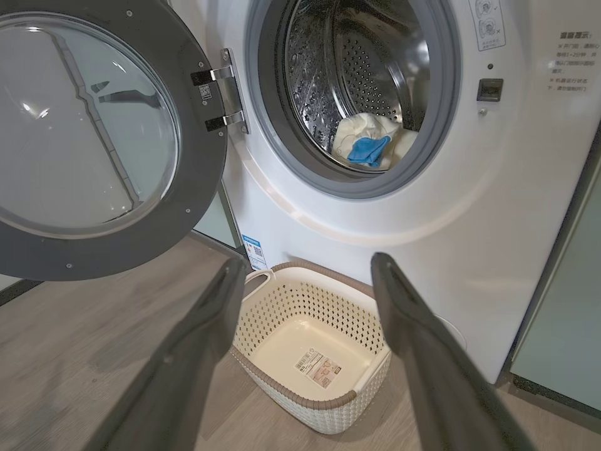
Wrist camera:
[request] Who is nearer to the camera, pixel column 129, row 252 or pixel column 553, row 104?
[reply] pixel column 553, row 104
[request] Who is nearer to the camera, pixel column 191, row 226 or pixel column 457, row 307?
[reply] pixel column 457, row 307
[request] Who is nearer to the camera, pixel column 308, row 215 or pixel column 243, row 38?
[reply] pixel column 243, row 38
